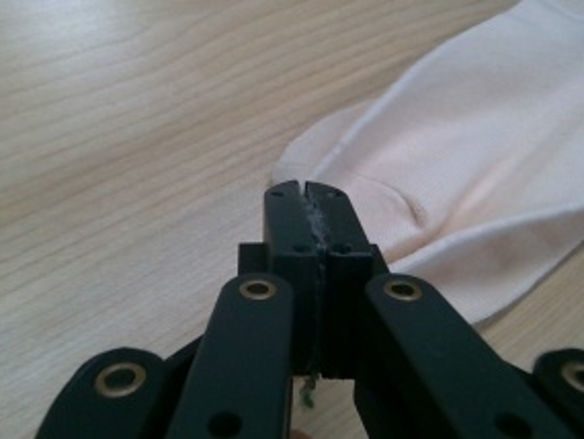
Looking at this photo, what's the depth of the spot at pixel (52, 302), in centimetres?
The depth is 11.2 cm.

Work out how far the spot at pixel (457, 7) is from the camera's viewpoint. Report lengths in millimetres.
219 mm from the camera.

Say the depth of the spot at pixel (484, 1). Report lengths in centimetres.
Depth: 22.7 cm.

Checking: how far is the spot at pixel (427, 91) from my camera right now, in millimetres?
I'd estimate 172 mm.

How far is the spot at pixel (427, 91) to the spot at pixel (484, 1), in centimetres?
Roughly 9.3 cm in a straight line.

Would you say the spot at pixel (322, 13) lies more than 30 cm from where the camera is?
nope

